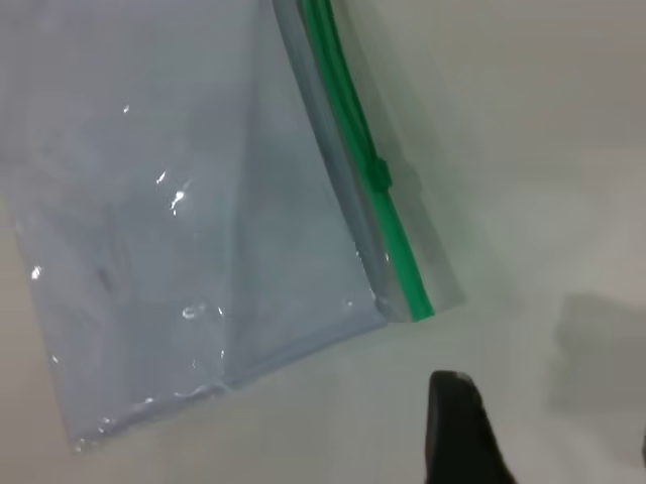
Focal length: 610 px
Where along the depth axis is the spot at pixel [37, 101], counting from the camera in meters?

I'd estimate 0.371 m.

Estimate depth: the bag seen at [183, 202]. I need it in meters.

Close to 0.320 m.

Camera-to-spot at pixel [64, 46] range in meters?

I'd say 0.360 m.

